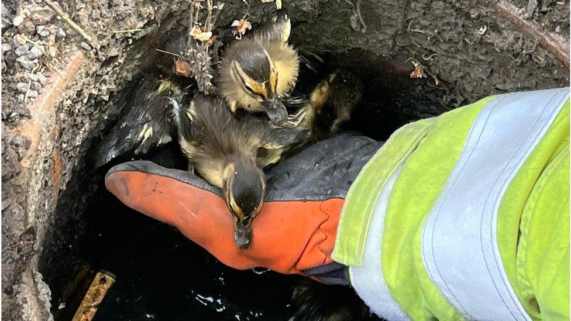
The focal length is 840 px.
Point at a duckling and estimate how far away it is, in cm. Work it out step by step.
Position in the image: (231, 154)
Opposite edges: (199, 93), (250, 242)
Size in the image = sqrt((250 - 199)^2 + (242 - 93)^2) = 157 px
True size ≈ 12.5 cm
Depth = focal length * true size / size in the image = 840 * 12.5 / 157 = 66.9 cm
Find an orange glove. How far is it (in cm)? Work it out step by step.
Position in the image: (278, 218)
Opposite edges: (107, 187), (341, 206)
Size in the image = sqrt((341 - 107)^2 + (206 - 187)^2) = 235 px
True size ≈ 17.3 cm
Depth = focal length * true size / size in the image = 840 * 17.3 / 235 = 61.8 cm
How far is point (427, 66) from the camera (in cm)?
69.9
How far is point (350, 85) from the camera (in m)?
0.721
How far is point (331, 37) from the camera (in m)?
0.721
